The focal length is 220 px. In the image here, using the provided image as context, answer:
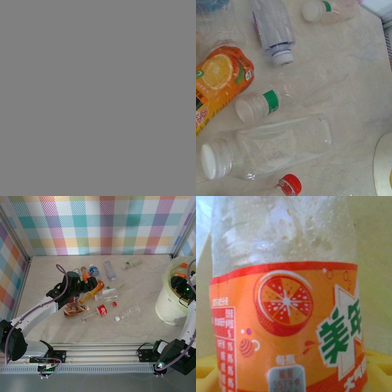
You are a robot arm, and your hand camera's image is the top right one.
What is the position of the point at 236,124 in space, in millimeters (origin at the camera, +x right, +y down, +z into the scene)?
(-81, 37, 309)

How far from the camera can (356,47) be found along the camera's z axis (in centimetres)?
58.7

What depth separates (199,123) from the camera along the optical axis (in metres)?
0.221

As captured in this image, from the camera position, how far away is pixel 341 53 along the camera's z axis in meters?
0.532

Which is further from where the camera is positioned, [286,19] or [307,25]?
[307,25]

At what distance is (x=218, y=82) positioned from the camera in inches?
9.43

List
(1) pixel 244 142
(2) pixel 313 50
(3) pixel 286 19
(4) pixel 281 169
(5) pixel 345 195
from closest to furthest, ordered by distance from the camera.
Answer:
(1) pixel 244 142
(4) pixel 281 169
(3) pixel 286 19
(5) pixel 345 195
(2) pixel 313 50

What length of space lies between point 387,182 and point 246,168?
0.363m

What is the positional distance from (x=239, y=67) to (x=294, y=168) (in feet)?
0.629

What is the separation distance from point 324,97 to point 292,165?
221 mm

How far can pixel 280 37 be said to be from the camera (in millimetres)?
343

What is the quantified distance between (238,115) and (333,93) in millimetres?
239

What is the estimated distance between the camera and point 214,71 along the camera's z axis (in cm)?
24.2

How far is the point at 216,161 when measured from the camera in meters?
0.218

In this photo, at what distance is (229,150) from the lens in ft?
0.741

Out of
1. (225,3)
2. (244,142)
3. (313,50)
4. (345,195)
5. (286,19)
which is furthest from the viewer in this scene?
(313,50)

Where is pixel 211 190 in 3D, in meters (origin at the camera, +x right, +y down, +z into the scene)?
(-0.101, 0.114, 0.267)

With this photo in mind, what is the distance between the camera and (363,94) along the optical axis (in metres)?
0.556

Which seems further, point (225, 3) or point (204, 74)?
point (225, 3)

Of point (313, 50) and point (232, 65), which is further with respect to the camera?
point (313, 50)

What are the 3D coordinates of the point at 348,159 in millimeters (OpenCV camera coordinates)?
(110, 124, 459)

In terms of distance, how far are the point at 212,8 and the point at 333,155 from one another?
330 mm

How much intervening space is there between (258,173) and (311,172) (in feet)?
0.581
